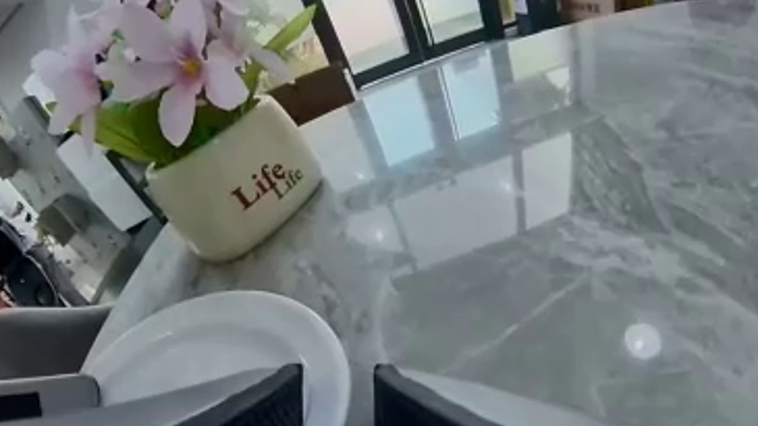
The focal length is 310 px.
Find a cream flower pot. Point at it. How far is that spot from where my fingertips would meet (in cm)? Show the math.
Where the fingertips would meet: pixel (323, 363), depth ~ 10.7 cm
Cream flower pot: pixel (229, 192), depth ~ 19.1 cm
Ahead = object depth - fingertip depth = 19.1 - 10.7 = 8.4 cm
Right of the fingertips ~ -6.4 cm
Down from the fingertips ~ -6.8 cm
Straight-line distance = sqrt(ahead**2 + right**2 + down**2) = sqrt(8.4**2 + (-6.4)**2 + (-6.8)**2) = 12.6 cm
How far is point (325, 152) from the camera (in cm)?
29.2
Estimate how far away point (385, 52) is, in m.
2.72
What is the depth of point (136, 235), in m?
2.64
